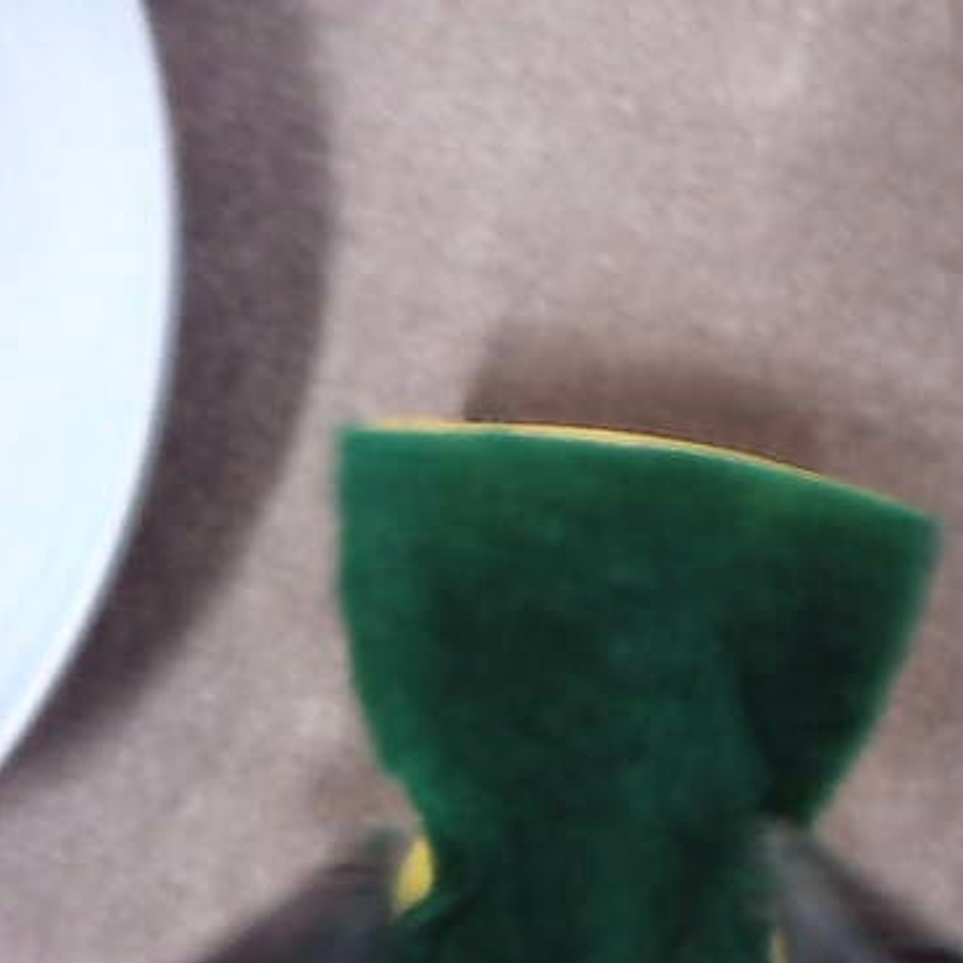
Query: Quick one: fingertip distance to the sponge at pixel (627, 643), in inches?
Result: About 1.0 in
